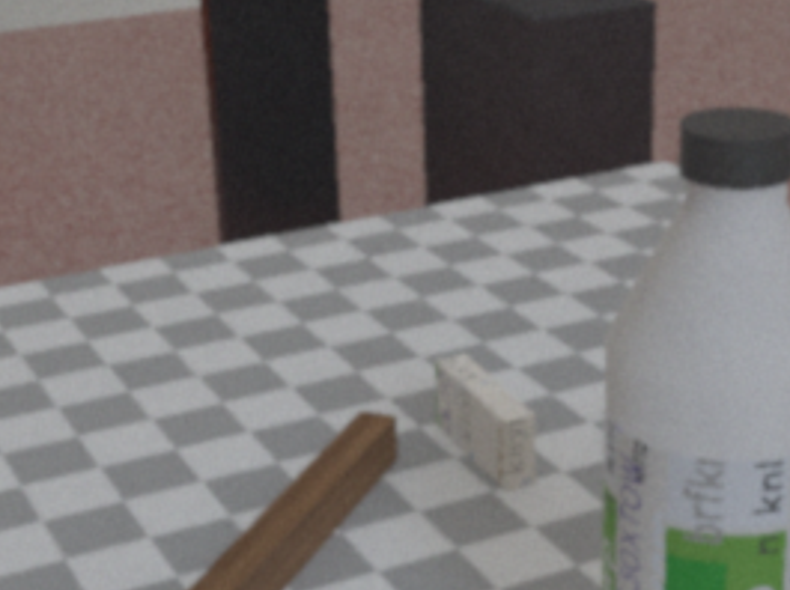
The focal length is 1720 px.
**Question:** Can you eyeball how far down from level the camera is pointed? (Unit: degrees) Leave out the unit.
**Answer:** 22

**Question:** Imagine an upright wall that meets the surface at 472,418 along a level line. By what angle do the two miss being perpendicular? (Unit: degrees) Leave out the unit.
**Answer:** 89

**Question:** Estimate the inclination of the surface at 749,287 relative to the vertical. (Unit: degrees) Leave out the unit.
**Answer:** 27

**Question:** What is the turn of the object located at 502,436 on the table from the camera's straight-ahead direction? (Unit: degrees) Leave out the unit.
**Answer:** 22

